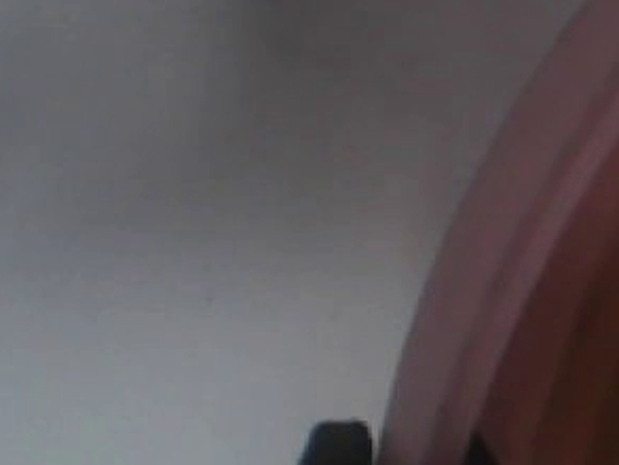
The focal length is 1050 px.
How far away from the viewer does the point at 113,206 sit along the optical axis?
0.192 metres

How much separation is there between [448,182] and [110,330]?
0.072 metres

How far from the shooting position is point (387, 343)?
21.8cm

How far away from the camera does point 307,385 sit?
0.216 m

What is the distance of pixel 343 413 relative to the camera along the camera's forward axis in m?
0.221

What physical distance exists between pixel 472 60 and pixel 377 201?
1.31 inches

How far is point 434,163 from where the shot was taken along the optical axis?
0.208 metres

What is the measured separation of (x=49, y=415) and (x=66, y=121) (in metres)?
0.057

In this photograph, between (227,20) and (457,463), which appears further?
(227,20)

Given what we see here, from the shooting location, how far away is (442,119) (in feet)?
0.672

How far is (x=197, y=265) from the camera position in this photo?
0.201m

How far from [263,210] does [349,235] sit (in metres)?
0.019

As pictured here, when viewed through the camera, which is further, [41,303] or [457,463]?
[41,303]

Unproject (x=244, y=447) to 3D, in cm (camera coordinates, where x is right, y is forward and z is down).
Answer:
(-1.3, 21.7, 4.4)

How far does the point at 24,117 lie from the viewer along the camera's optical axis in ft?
0.600

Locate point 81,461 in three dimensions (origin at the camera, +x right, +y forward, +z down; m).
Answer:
(-0.044, 0.208, 0.044)

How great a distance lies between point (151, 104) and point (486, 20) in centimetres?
6.6

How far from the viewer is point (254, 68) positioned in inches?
7.53

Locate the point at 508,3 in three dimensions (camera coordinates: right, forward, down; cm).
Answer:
(3.8, 20.1, -4.4)
